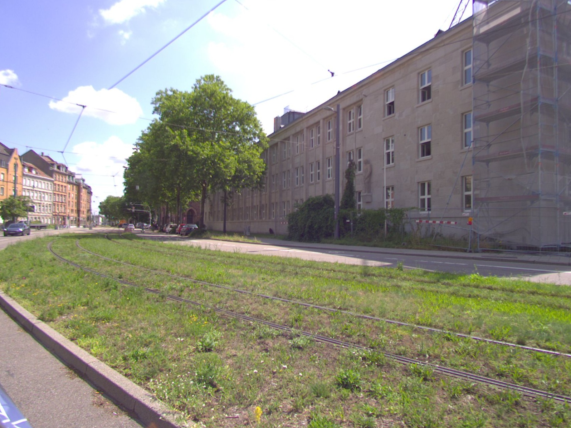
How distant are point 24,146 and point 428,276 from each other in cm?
2285

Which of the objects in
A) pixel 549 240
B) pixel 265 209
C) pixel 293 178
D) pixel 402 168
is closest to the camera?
pixel 549 240

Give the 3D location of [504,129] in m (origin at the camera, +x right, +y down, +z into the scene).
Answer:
(11.02, -4.13, 18.33)

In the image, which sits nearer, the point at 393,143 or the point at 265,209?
the point at 393,143

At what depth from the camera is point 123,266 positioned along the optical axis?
36.2 ft

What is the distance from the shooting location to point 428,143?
25.4m

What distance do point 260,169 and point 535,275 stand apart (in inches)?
1145

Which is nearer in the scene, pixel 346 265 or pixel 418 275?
pixel 418 275

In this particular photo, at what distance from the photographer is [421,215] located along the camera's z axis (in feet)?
75.3

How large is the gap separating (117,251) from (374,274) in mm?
12243

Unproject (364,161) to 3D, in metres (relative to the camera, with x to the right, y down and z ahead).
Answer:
(6.06, -3.97, 27.88)

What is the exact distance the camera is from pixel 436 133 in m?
22.2

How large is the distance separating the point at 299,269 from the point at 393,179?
16.5 metres

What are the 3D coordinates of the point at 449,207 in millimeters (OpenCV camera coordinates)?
(9568, -351, 21193)

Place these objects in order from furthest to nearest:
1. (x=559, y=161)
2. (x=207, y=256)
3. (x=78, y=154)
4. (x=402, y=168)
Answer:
1. (x=402, y=168)
2. (x=78, y=154)
3. (x=559, y=161)
4. (x=207, y=256)

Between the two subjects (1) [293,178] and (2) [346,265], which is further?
(1) [293,178]

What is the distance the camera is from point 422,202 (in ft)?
77.8

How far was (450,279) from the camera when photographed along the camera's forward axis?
30.0 ft

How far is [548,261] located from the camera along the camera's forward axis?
1320 centimetres

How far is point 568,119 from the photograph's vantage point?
17900 mm

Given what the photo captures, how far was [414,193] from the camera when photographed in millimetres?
23680

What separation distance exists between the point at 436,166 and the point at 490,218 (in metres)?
5.57

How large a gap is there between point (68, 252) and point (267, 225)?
103 feet
